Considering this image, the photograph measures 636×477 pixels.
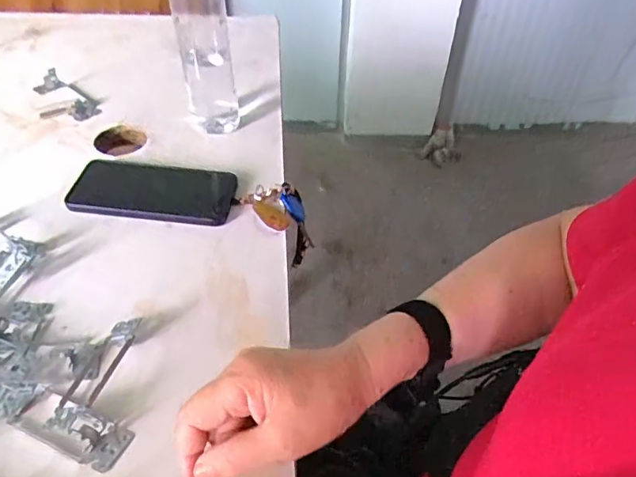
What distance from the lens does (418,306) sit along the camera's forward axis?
371 mm

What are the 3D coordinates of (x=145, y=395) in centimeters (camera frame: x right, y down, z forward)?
(-13.7, 12.7, 39.7)

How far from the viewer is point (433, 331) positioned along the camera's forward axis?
1.197 feet

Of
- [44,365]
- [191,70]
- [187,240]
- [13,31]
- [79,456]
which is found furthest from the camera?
[13,31]

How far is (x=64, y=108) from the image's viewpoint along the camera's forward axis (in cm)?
66.6

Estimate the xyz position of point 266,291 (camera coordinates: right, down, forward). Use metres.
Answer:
(-0.047, 0.050, 0.460)

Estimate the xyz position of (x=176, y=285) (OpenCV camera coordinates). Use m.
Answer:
(-0.130, 0.046, 0.474)

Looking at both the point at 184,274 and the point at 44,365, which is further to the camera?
the point at 184,274

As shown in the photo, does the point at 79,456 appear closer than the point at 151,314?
Yes

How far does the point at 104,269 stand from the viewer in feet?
1.601

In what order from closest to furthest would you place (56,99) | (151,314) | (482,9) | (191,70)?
(151,314), (191,70), (56,99), (482,9)

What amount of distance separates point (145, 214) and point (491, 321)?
36.0 centimetres

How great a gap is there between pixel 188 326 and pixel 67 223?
19.0cm

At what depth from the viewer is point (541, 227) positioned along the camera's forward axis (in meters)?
0.409

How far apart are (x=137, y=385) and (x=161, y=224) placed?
7.22 inches

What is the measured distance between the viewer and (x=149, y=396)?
39.7 centimetres

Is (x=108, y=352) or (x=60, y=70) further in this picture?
(x=60, y=70)

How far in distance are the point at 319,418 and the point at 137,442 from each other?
15.6 centimetres

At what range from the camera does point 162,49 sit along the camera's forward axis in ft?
2.435

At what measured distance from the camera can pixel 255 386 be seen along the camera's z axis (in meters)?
0.305

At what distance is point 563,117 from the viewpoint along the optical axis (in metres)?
1.796

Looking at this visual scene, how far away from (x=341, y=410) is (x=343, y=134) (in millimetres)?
1463

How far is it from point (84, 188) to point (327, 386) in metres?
0.398
